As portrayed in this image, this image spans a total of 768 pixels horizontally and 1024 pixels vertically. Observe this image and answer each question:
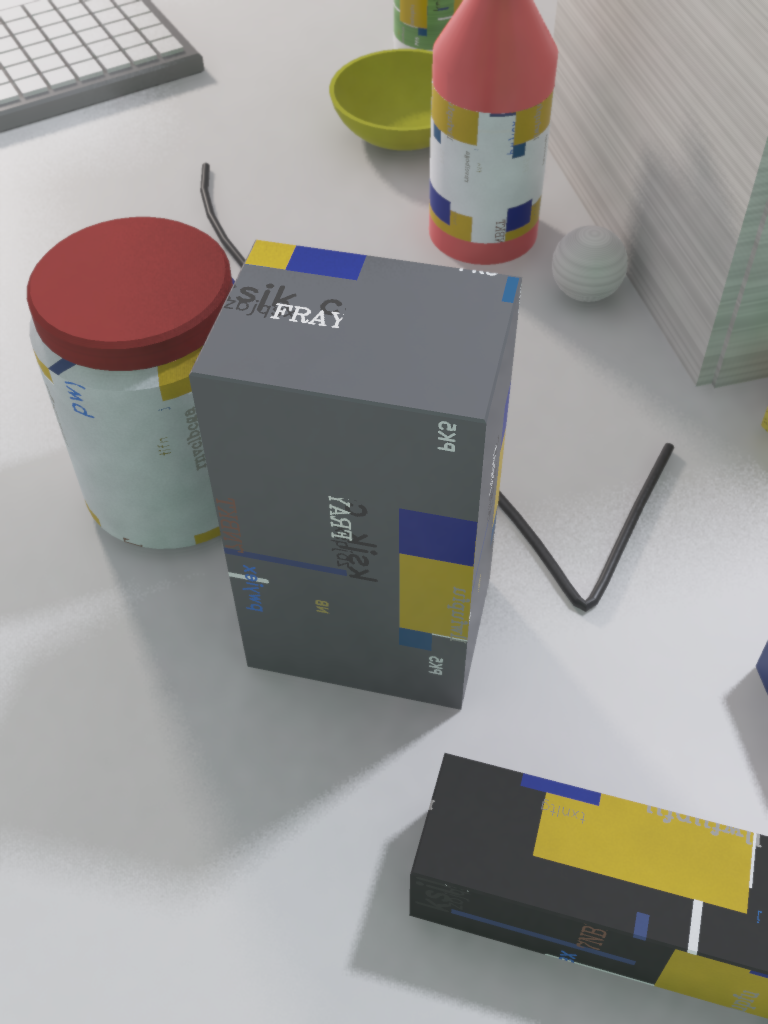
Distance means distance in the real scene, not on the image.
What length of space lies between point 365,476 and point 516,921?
0.158 meters

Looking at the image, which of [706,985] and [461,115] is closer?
[706,985]

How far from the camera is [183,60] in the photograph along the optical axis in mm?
747

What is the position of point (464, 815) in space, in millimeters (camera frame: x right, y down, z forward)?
(27, 103, 382)

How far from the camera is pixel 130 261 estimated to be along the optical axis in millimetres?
439

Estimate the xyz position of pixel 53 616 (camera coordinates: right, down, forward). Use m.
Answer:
(-0.143, 0.045, 0.484)

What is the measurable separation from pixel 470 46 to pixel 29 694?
363 millimetres

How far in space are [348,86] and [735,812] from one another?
50.4 cm

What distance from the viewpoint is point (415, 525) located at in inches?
14.42

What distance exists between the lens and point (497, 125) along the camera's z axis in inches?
22.11

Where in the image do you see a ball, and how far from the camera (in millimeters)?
[589,263], 579 millimeters

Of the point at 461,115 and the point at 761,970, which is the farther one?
the point at 461,115

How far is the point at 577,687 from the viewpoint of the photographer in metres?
0.459

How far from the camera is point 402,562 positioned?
38.4cm

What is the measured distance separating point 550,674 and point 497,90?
0.286 metres

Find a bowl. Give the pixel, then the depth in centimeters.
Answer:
(387,98), 72.6 centimeters

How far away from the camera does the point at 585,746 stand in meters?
0.442

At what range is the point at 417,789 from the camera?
431 mm

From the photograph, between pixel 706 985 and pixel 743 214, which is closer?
pixel 706 985
